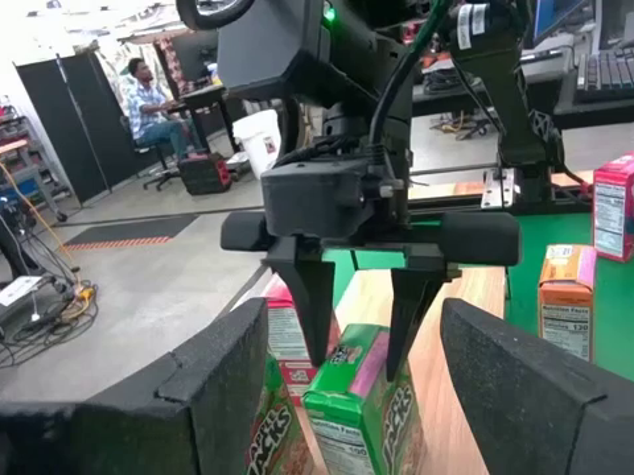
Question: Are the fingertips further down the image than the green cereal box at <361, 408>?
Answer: no

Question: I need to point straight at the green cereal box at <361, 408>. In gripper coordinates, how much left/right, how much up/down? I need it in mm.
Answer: right: 14, down: 113

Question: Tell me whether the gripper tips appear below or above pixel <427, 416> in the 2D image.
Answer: above

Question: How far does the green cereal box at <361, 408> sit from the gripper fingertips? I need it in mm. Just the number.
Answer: 149

